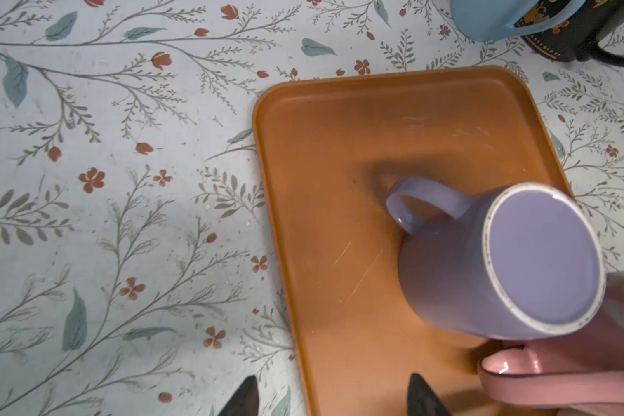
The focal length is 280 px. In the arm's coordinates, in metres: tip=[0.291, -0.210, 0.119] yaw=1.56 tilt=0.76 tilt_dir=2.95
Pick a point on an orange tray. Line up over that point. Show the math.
Orange tray: at (347, 135)
Where the gripper would land: (304, 356)
Gap right in the picture ≈ 0.032 m
Gap up in the picture ≈ 0.163 m
Picture right, in the arm's axes = (cos(yaw), sin(yaw)) = (cos(1.56), sin(1.56)) = (0.011, 1.000)
Picture up, in the arm's axes = (-sin(yaw), cos(yaw)) = (-1.000, 0.011)
Move = gap right * picture right + gap up * picture up = 0.032 * (0.011, 1.000) + 0.163 * (-1.000, 0.011) = (-0.163, 0.034) m
New position = tip + move = (0.291, -0.210) + (-0.163, 0.034) = (0.128, -0.176) m
Length of the move = sqrt((-0.163)^2 + 0.034^2) = 0.167 m
Lined up before moving (within 0.02 m)? 0.167 >= 0.02, so no
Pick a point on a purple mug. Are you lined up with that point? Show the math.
Purple mug: at (501, 267)
Where the gripper would land: (304, 356)
Gap right in the picture ≈ 0.091 m
Gap up in the picture ≈ 0.045 m
Picture right, in the arm's axes = (cos(yaw), sin(yaw)) = (cos(1.56), sin(1.56)) = (0.011, 1.000)
Picture up, in the arm's axes = (-sin(yaw), cos(yaw)) = (-1.000, 0.011)
Move = gap right * picture right + gap up * picture up = 0.091 * (0.011, 1.000) + 0.045 * (-1.000, 0.011) = (-0.044, 0.091) m
New position = tip + move = (0.291, -0.210) + (-0.044, 0.091) = (0.247, -0.119) m
Length of the move = sqrt((-0.044)^2 + 0.091^2) = 0.101 m
Lined up (within 0.02 m)? 0.101 >= 0.02, so no
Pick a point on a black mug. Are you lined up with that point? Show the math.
Black mug: at (569, 42)
Where the gripper would land: (304, 356)
Gap right in the picture ≈ 0.267 m
Gap up in the picture ≈ 0.279 m
Picture right, in the arm's axes = (cos(yaw), sin(yaw)) = (cos(1.56), sin(1.56)) = (0.011, 1.000)
Picture up, in the arm's axes = (-sin(yaw), cos(yaw)) = (-1.000, 0.011)
Move = gap right * picture right + gap up * picture up = 0.267 * (0.011, 1.000) + 0.279 * (-1.000, 0.011) = (-0.276, 0.270) m
New position = tip + move = (0.291, -0.210) + (-0.276, 0.270) = (0.015, 0.060) m
Length of the move = sqrt((-0.276)^2 + 0.270^2) = 0.386 m
Lined up (within 0.02 m)? 0.386 >= 0.02, so no
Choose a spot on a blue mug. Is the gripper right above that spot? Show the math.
Blue mug: at (490, 8)
Where the gripper would land: (304, 356)
Gap right in the picture ≈ 0.163 m
Gap up in the picture ≈ 0.281 m
Picture right, in the arm's axes = (cos(yaw), sin(yaw)) = (cos(1.56), sin(1.56)) = (0.011, 1.000)
Picture up, in the arm's axes = (-sin(yaw), cos(yaw)) = (-1.000, 0.011)
Move = gap right * picture right + gap up * picture up = 0.163 * (0.011, 1.000) + 0.281 * (-1.000, 0.011) = (-0.279, 0.166) m
New position = tip + move = (0.291, -0.210) + (-0.279, 0.166) = (0.012, -0.044) m
Length of the move = sqrt((-0.279)^2 + 0.166^2) = 0.325 m
Lined up (within 0.02 m)? 0.325 >= 0.02, so no
